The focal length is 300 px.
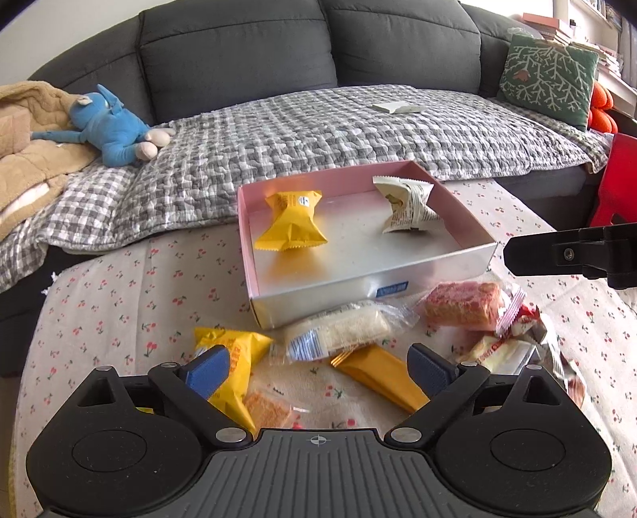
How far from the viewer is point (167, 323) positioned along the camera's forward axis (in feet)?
0.917

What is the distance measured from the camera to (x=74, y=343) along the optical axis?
257 mm

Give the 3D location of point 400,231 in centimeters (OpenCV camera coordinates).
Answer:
(10.0, -3.4, 35.5)

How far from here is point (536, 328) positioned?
0.214 m

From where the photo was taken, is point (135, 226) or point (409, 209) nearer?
point (409, 209)

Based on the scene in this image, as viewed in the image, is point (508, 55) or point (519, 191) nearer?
point (519, 191)

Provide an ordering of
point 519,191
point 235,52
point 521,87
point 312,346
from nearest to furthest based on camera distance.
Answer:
point 312,346, point 519,191, point 235,52, point 521,87

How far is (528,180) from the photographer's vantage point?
19.76 inches

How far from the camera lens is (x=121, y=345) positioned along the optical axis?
25.7cm

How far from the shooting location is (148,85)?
66.4 cm

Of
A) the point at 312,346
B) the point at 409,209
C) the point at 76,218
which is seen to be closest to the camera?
the point at 312,346

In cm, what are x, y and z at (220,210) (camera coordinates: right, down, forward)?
(-13.5, -6.8, 39.4)

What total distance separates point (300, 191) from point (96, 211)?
0.352 m

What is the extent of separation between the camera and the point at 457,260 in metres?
0.266

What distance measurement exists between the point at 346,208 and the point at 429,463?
362 mm

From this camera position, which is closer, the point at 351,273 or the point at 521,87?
the point at 351,273

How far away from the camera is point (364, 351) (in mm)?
232

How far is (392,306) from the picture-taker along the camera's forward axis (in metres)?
0.271

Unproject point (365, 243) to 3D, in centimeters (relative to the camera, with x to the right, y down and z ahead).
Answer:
(5.4, -1.8, 34.2)

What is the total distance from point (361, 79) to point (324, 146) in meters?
0.561

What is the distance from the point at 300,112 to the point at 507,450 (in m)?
0.663

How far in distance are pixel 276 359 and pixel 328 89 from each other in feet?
2.519

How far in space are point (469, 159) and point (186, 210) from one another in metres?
0.462
